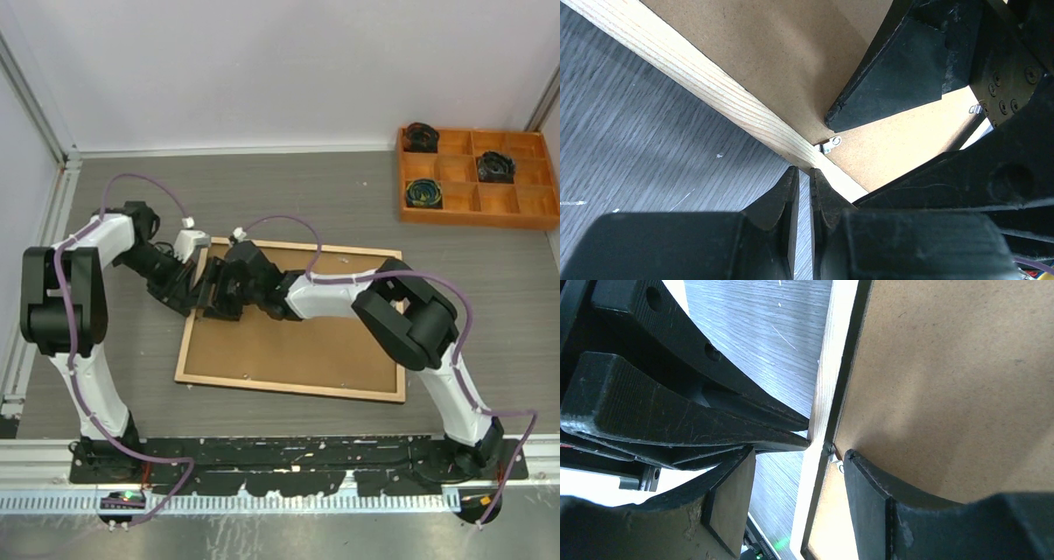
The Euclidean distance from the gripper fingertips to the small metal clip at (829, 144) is 2.5 centimetres.
